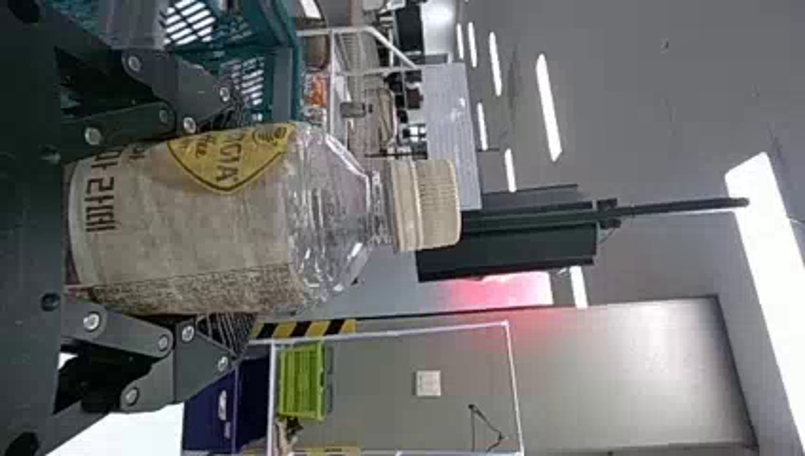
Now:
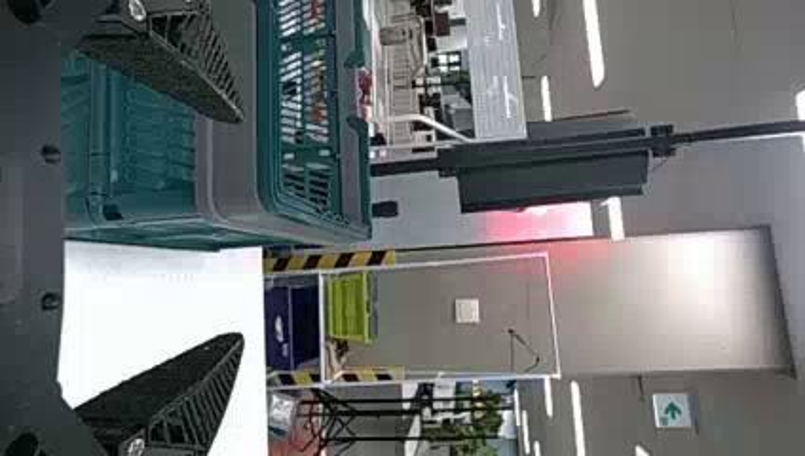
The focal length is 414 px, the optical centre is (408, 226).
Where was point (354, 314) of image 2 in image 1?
[307, 388]
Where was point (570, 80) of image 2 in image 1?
[530, 154]
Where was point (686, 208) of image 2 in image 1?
[642, 277]
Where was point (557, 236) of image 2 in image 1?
[519, 305]
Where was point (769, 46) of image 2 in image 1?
[698, 131]
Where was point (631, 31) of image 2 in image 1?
[582, 112]
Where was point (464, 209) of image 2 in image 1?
[422, 278]
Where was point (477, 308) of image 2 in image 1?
[438, 381]
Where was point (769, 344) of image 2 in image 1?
[730, 416]
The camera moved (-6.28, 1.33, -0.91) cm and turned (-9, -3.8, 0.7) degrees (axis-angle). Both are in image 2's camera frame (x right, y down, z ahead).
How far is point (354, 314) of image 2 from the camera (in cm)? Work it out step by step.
Match in image 1: (307, 388)
Lens distortion: small
Without the rotation = (307, 388) rotated by (9, 3.8, -0.7) degrees = (341, 316)
Parallax in x = 341 - 354 = -13 px
Pixels from centre = 341 - 408 = -67 px
Depth = (focal length * move right - pixels from centre * move ahead) / parallax = (414 * (-6.28) - (-67) * (-0.91)) / (-13) = (-2599.92 - 60.97) / (-13) = -2660.89 / (-13) = 204.7 cm
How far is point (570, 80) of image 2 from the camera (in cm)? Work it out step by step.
Match in image 1: (530, 154)
Lens distortion: small
Without the rotation = (530, 154) rotated by (9, 3.8, -0.7) degrees = (565, 80)
Parallax in x = 565 - 570 = -5 px, too small to triangulate
Estimated depth ~ 534.6 cm
